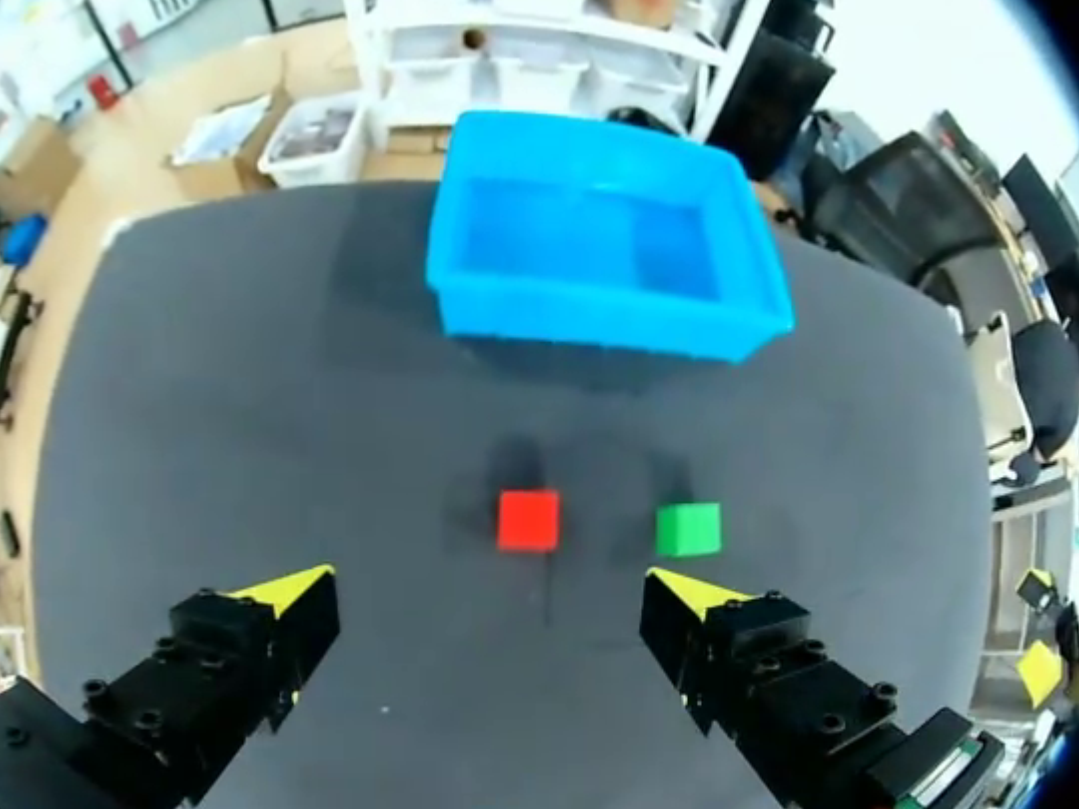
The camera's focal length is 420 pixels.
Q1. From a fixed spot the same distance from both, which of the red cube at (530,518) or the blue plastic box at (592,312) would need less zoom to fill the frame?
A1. The blue plastic box

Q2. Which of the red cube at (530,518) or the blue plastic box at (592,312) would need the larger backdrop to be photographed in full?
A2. The blue plastic box

